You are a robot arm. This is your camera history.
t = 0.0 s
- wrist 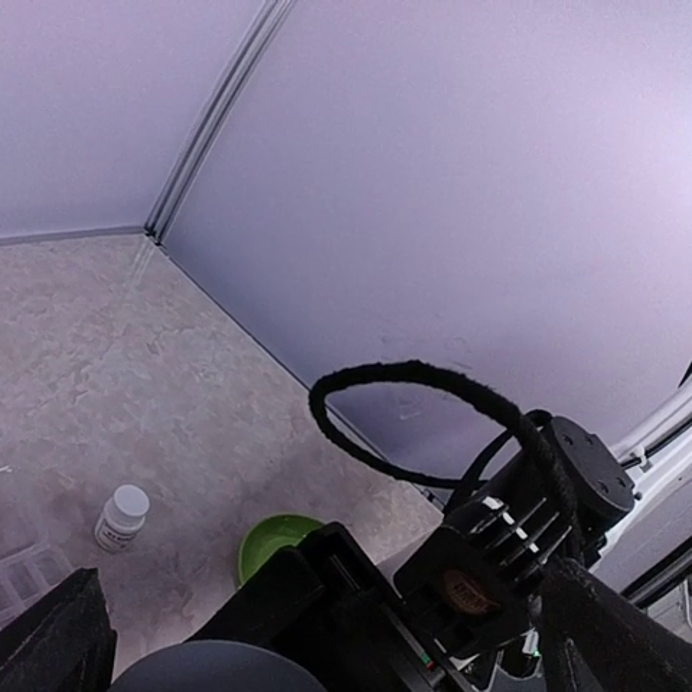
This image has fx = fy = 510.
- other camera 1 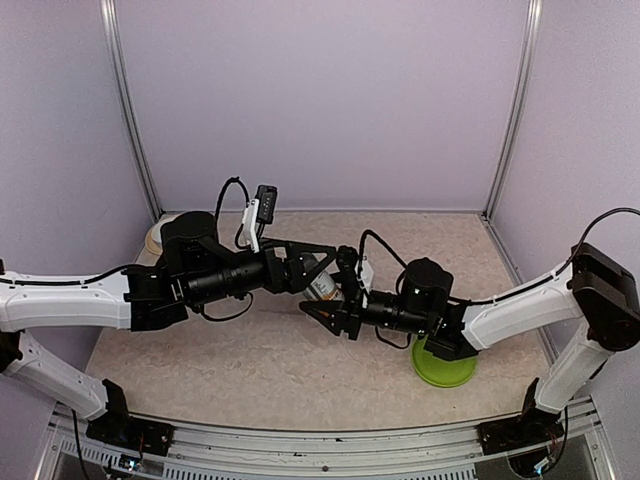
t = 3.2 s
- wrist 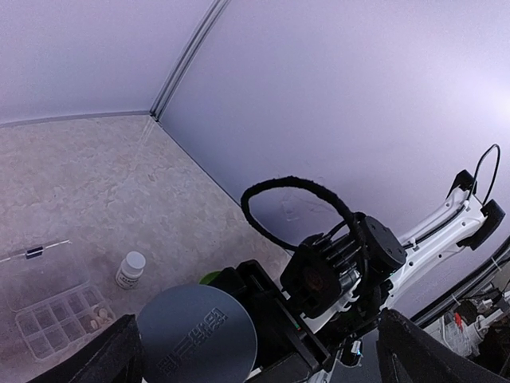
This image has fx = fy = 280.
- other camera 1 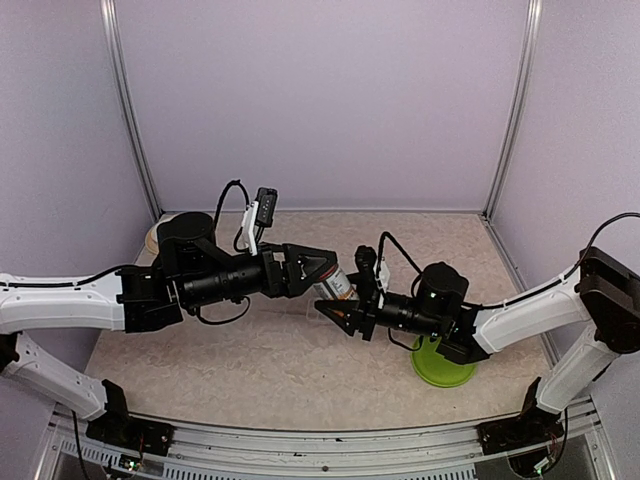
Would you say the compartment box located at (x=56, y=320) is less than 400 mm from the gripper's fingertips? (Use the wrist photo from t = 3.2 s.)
Yes.
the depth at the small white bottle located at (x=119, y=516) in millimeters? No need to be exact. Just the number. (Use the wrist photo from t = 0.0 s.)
348
